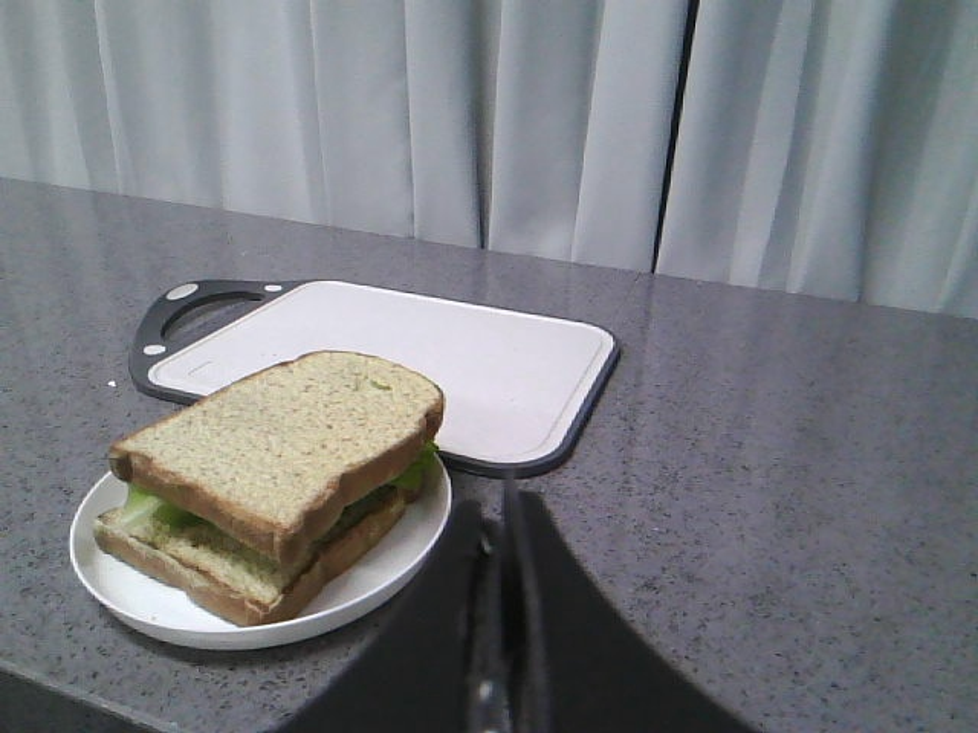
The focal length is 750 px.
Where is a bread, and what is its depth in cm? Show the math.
Position in the image: (266, 458)
Opposite edges: (189, 510), (436, 386)
Size in the image = √((436 - 189)² + (510 - 386)²) = 276 px
Physical size ≈ 13.7 cm
Distance from the camera = focal length · physical size / size in the image = 750 · 13.7 / 276 = 37.2 cm
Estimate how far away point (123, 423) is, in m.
0.490
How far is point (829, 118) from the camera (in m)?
0.692
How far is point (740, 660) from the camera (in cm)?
32.9
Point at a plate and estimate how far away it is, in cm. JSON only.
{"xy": [158, 610], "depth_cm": 33.8}
